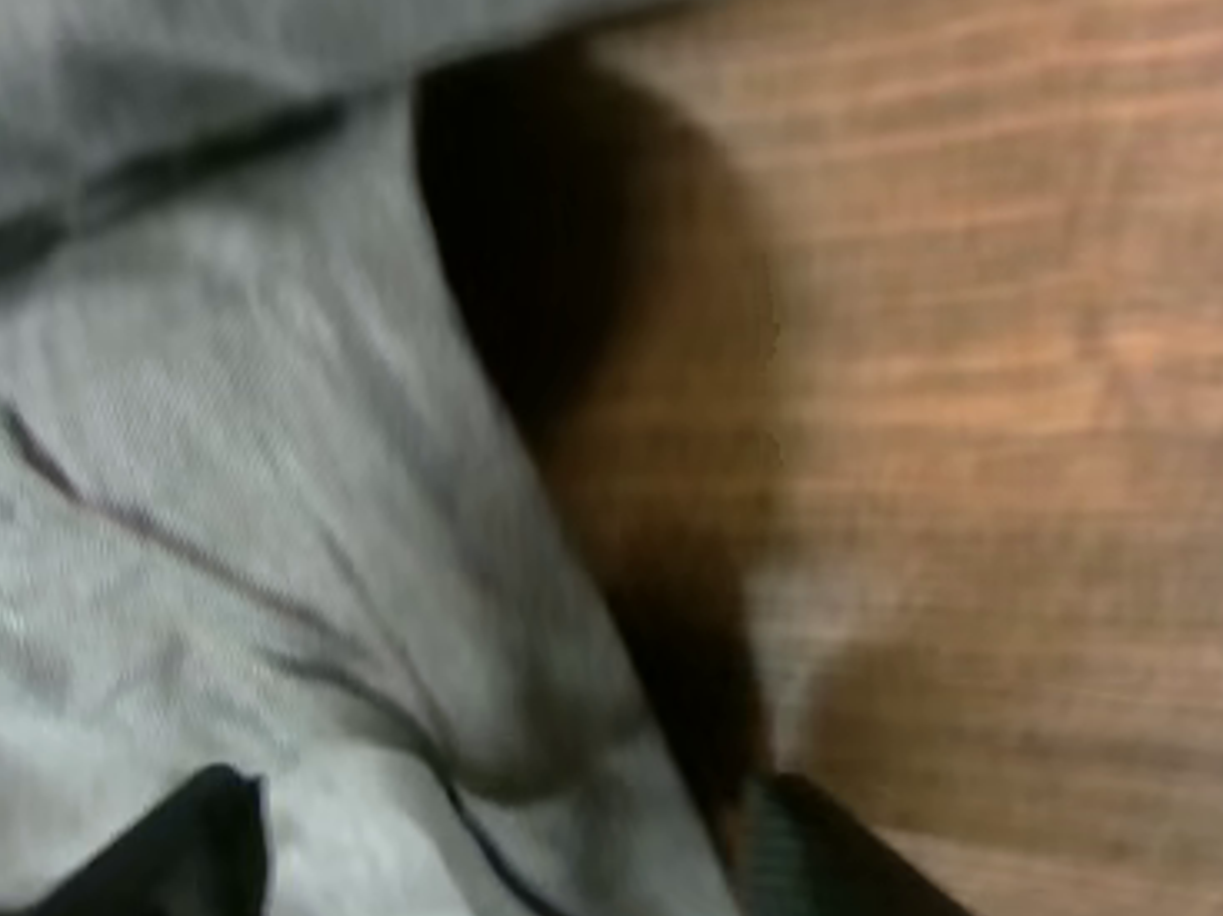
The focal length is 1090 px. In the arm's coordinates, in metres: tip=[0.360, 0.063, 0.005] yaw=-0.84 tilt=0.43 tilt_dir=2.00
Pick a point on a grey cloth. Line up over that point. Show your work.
Grey cloth: pixel (64, 604)
Where the gripper would land: (535, 770)
Error right in the image ≈ -0.047 m
Error up in the image ≈ 0.012 m
Image right, in the arm's axes = (cos(yaw), sin(yaw)) = (cos(-0.84), sin(-0.84)) = (0.667, -0.745)
Image up, in the arm's axes = (-sin(yaw), cos(yaw)) = (0.745, 0.667)
Move = error right × image right + error up × image up = -0.047 × (0.667, -0.745) + 0.012 × (0.745, 0.667) = (-0.022, 0.043) m
Goal = tip + move = (0.360, 0.063) + (-0.022, 0.043) = (0.338, 0.106) m
Distance to move = √((-0.022)² + 0.043²) = 0.048 m
Lined up already (within 0.02 m)? 0.048 ≥ 0.02, so no
